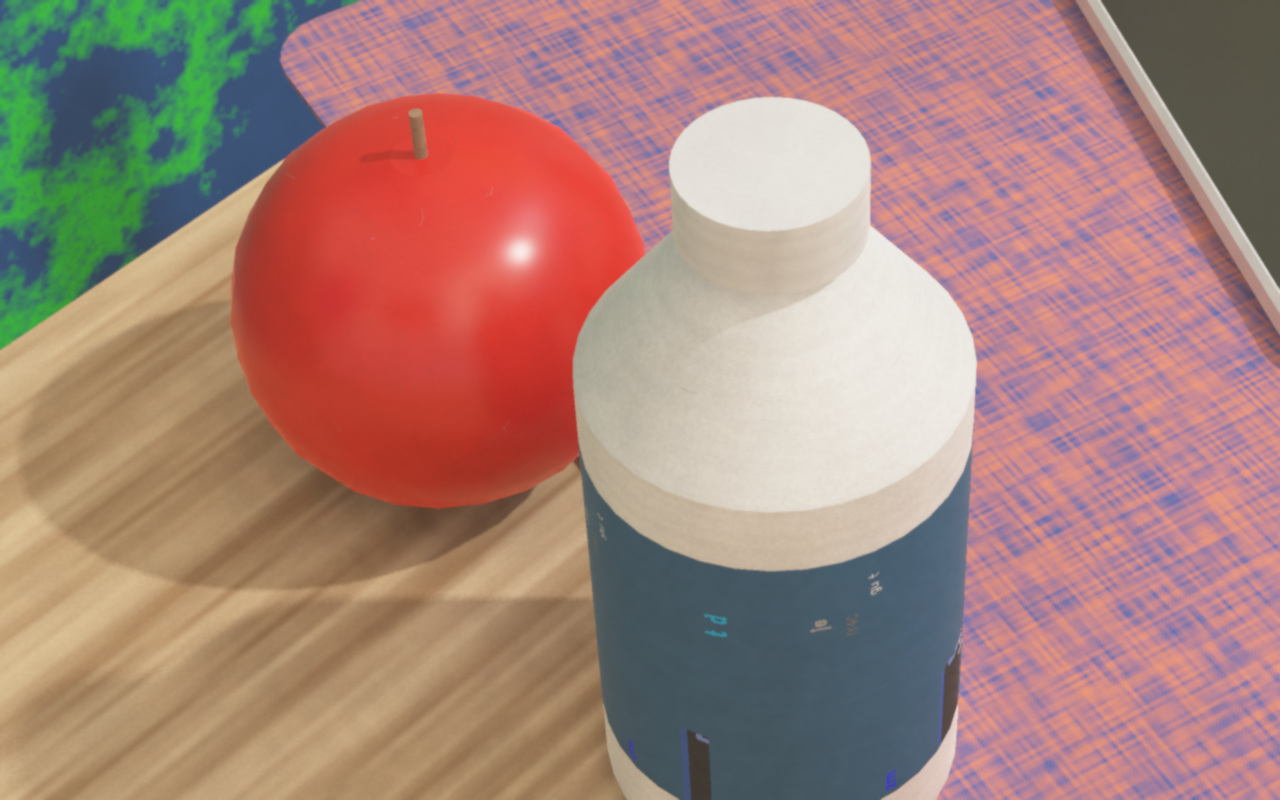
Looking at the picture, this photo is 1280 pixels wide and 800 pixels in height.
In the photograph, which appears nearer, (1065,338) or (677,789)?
(677,789)

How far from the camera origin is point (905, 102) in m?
0.639

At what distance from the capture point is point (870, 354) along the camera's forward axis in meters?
0.426

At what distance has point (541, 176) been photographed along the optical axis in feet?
1.712

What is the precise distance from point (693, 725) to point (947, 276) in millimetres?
161

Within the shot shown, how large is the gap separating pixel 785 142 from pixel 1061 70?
0.238 meters

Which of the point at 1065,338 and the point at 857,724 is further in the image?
the point at 1065,338

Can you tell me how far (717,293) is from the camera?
1.387 feet

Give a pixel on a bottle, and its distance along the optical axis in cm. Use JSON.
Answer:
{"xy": [776, 480], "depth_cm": 42.6}

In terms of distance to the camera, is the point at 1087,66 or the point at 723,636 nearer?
the point at 723,636

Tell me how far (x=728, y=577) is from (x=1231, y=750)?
122mm

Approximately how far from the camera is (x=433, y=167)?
517 mm

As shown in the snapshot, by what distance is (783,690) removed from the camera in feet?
1.503

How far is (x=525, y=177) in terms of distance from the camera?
1.705 feet

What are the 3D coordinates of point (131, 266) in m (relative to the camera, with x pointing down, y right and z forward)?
(-0.029, -0.112, 0.616)

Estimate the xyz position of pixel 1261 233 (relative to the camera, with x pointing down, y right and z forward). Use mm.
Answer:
(-35, 131, 591)

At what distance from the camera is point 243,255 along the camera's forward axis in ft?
1.744
